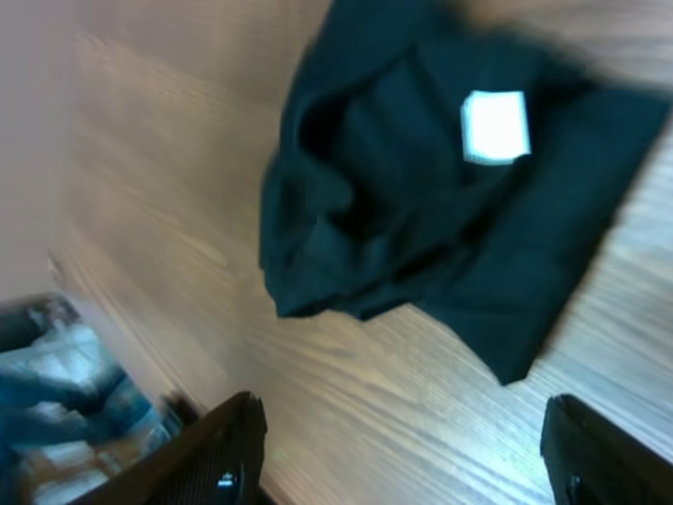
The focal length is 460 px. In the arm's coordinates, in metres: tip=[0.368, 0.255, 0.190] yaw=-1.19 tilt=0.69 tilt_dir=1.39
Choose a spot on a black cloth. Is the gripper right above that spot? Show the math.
Black cloth: pixel (398, 239)
Where the gripper would land: (603, 290)
Error right in the picture ≈ -0.071 m
Error up in the picture ≈ 0.030 m
Picture right, in the arm's axes = (cos(yaw), sin(yaw)) = (cos(-1.19), sin(-1.19)) = (0.372, -0.928)
Picture up, in the arm's axes = (-sin(yaw), cos(yaw)) = (0.928, 0.372)
Move = error right × picture right + error up × picture up = -0.071 × (0.372, -0.928) + 0.030 × (0.928, 0.372) = (0.001, 0.077) m
Goal = tip + move = (0.368, 0.255) + (0.001, 0.077) = (0.369, 0.332) m
Distance to move = √(0.001² + 0.077²) = 0.077 m
Lined up (within 0.02 m)? 0.077 ≥ 0.02, so no
